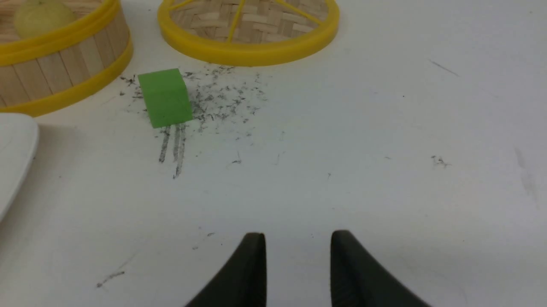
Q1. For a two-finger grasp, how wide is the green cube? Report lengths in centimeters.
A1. Around 3.4 centimeters

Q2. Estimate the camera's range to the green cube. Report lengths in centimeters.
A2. Around 30.7 centimeters

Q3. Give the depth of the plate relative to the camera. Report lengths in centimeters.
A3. Around 28.0 centimeters

